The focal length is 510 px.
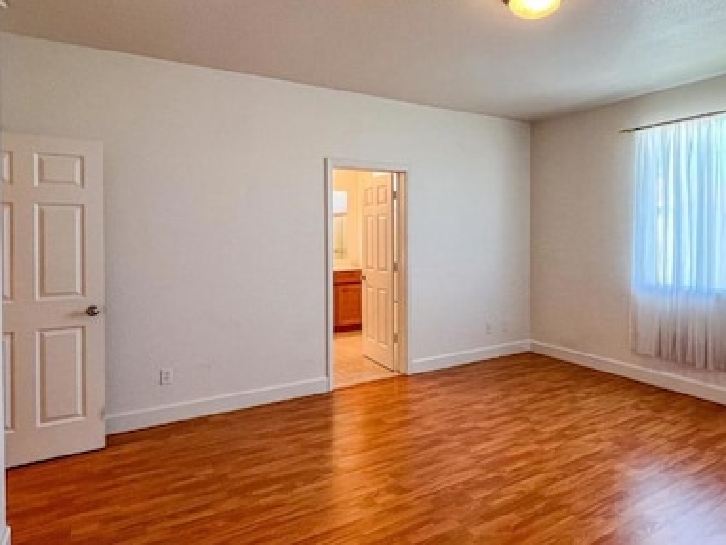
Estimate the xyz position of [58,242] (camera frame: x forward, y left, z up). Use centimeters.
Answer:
(344, 183, 21)

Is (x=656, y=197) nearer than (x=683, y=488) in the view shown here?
No

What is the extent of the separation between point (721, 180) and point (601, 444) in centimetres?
227

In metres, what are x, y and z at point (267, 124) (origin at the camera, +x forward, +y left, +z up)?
(4.22, 0.74, 1.22)

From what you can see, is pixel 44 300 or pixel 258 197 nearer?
pixel 44 300

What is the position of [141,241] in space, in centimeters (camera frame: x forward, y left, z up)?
(392, 153, 25)

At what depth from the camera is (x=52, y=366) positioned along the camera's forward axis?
3.48 metres

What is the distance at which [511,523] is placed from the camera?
2457 millimetres

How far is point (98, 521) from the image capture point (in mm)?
2785

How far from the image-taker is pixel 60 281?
11.4 ft

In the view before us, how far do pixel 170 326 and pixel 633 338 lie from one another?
154 inches

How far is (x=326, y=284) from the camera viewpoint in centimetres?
455

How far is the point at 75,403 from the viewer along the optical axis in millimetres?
3564

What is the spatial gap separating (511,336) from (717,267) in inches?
93.1

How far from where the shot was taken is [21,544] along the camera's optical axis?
2.61 meters

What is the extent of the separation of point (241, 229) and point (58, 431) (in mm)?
1731

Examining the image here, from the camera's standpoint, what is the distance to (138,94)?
3.80m

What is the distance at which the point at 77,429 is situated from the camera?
3579mm

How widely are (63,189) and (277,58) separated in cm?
161

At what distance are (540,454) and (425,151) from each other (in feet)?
9.77

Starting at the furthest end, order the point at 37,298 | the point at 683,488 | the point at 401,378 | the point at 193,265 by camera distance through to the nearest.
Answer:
the point at 401,378 → the point at 193,265 → the point at 37,298 → the point at 683,488

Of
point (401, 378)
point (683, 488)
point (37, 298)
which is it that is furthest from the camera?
point (401, 378)

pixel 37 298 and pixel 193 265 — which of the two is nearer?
pixel 37 298
